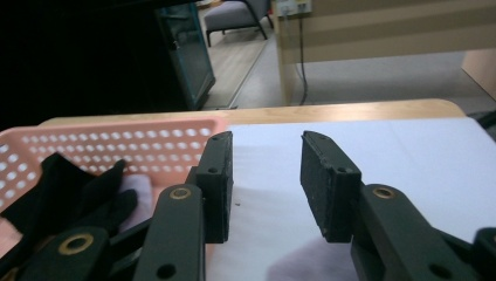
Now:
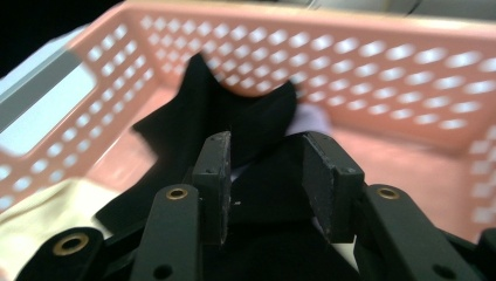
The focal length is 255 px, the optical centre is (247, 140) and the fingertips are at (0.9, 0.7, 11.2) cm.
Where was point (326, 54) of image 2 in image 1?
[152, 140]
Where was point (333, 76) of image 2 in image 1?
[155, 153]
